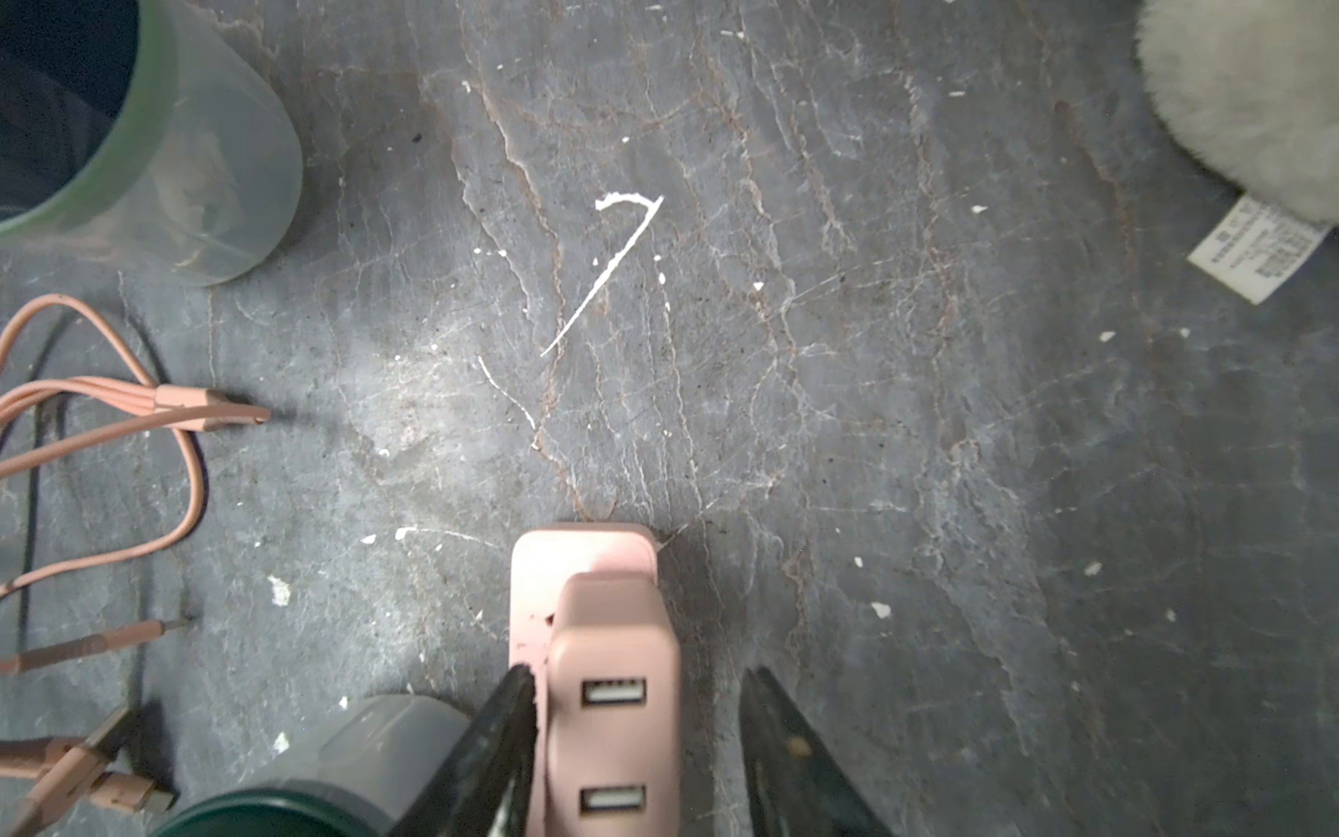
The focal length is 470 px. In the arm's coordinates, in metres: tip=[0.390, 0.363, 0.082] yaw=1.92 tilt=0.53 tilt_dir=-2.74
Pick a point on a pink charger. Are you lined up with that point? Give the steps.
Pink charger: at (613, 725)
Going straight down, the gripper lands at: (648, 686)
Offset right in the picture ≈ -0.005 m
Offset up in the picture ≈ 0.001 m
Picture right, in the arm's axes = (cos(yaw), sin(yaw)) = (cos(1.92), sin(1.92)) = (-0.342, 0.940)
Picture up, in the arm's axes = (-sin(yaw), cos(yaw)) = (-0.940, -0.342)
Move = offset right × picture right + offset up × picture up = -0.005 × (-0.342, 0.940) + 0.001 × (-0.940, -0.342) = (0.001, -0.005) m
Goal = tip + move = (0.390, 0.363) + (0.001, -0.005) = (0.391, 0.358) m
Distance to move = √(0.001² + (-0.005)²) = 0.005 m
Lined up (within 0.02 m)? 0.005 < 0.02, so yes
